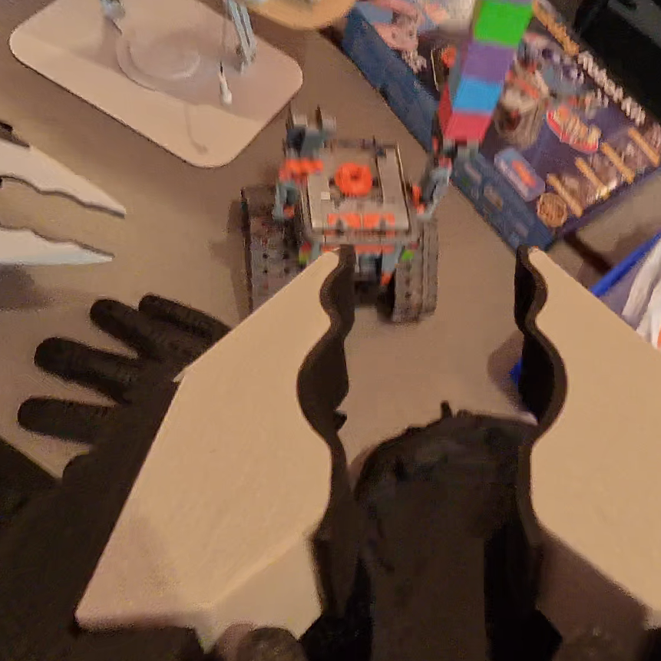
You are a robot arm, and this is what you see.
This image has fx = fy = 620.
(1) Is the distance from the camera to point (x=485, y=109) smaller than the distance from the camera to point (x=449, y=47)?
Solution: yes
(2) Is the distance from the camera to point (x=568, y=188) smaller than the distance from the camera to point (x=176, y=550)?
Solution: no
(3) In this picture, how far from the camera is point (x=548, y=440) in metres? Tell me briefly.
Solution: That's 0.079 meters.
